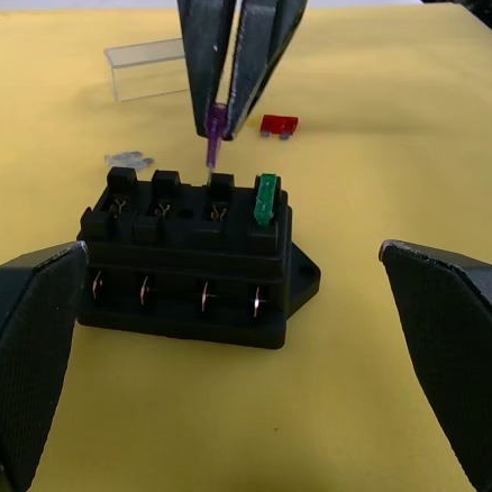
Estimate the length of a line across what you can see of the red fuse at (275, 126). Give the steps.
True size ≈ 1.8 cm
Edge pixels: (261, 125), (295, 128)
Size in pixels = √((295 − 261)² + (128 − 125)²) = 34 px
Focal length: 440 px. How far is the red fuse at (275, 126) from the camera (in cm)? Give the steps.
Depth = focal length × true size ÷ size in pixels = 440 × 1.8 ÷ 34 = 23.3 cm
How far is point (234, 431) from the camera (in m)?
0.112
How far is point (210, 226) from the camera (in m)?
0.126
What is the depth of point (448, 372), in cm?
7.6
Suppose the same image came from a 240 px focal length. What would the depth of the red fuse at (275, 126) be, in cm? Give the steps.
Depth = focal length × true size ÷ size in pixels = 240 × 1.8 ÷ 34 = 12.7 cm
